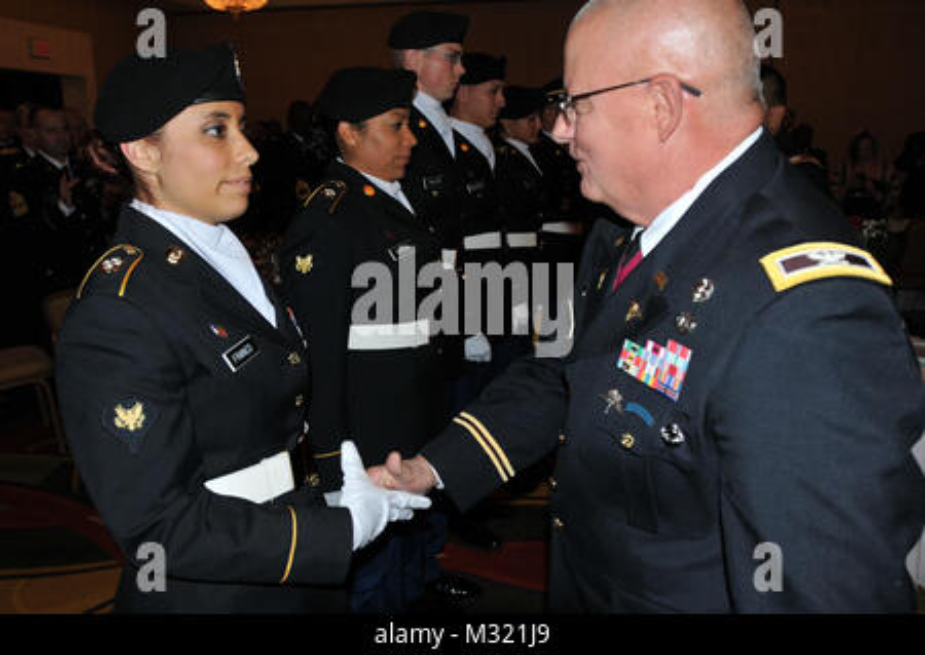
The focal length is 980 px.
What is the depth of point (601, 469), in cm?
126.1
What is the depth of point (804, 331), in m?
1.032
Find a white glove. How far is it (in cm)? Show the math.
Pixel: (371, 499)
Edge pixels: (342, 444), (391, 520)
Span in the image = sqrt((391 - 342)**2 + (520 - 444)**2) = 90 px
Actual span ~ 13.6 cm
Distance = focal length * actual span / span in the image = 980 * 13.6 / 90 = 148.1 cm
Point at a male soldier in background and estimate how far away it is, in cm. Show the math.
Pixel: (434, 196)
Edge pixels: (426, 11), (451, 598)
Span in the image = sqrt((451 - 426)**2 + (598 - 11)**2) = 588 px
Actual span ~ 167.1 cm
Distance = focal length * actual span / span in the image = 980 * 167.1 / 588 = 278.5 cm
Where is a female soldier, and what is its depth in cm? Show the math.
Pixel: (198, 370)
Edge pixels: (144, 62), (239, 608)
Span in the image = sqrt((239 - 144)**2 + (608 - 62)**2) = 554 px
Actual span ~ 77.8 cm
Distance = focal length * actual span / span in the image = 980 * 77.8 / 554 = 137.6 cm
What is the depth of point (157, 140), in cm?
140.5
